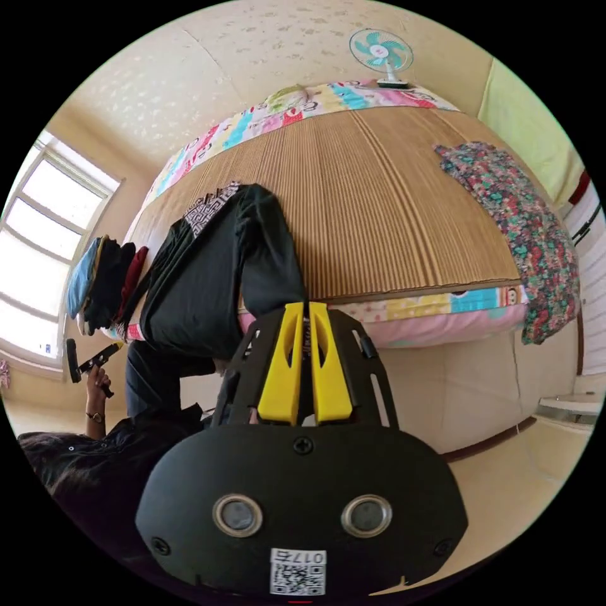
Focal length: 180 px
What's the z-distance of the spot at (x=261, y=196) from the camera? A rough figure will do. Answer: about 0.39 m
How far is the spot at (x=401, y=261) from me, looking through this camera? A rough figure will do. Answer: about 0.28 m
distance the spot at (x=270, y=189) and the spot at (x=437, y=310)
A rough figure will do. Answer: about 0.51 m
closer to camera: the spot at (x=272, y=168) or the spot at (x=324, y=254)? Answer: the spot at (x=324, y=254)
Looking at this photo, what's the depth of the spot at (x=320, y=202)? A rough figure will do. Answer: about 0.36 m
